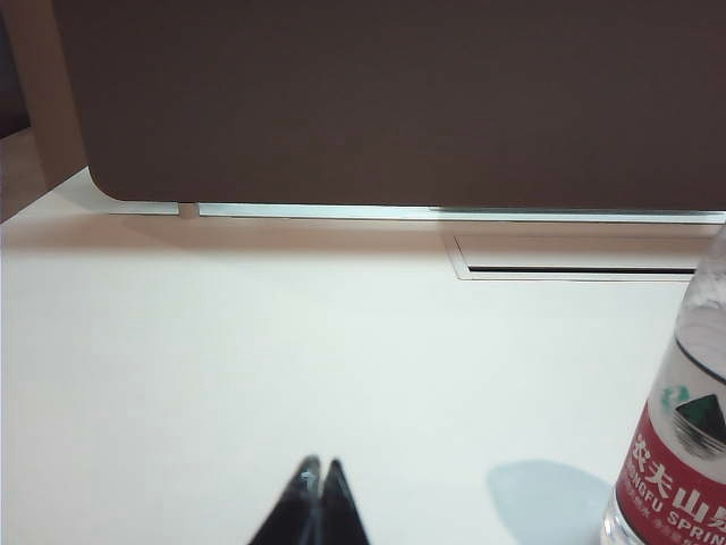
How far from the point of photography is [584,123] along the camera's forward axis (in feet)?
1.85

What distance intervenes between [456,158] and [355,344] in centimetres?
27.9

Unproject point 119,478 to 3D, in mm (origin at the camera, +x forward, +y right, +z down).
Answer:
(287, -140, 113)

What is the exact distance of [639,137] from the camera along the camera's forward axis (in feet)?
1.89

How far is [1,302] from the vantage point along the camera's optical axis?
1.459 ft

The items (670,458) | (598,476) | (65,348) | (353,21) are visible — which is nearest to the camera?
(670,458)

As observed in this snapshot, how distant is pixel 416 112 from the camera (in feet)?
1.81

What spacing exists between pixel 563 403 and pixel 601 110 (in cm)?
35.4

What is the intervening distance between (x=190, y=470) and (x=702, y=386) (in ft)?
0.84

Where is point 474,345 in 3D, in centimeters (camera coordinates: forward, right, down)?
(40.8, 8.1, 5.7)

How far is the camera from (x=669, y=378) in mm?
198

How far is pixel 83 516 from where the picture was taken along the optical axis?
0.869 feet

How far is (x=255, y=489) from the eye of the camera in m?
0.28

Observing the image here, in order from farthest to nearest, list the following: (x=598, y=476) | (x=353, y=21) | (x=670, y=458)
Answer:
(x=353, y=21)
(x=598, y=476)
(x=670, y=458)

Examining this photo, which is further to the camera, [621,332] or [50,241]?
[50,241]

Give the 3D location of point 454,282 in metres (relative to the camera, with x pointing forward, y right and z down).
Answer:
(0.501, 0.080, 0.008)

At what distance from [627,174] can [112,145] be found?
579 mm

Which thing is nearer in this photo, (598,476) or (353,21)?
(598,476)

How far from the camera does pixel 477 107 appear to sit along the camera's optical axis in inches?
21.66

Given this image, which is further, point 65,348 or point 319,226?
point 319,226

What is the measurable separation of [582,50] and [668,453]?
0.45 m

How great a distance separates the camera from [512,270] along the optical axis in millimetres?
527

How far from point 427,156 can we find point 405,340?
253 mm
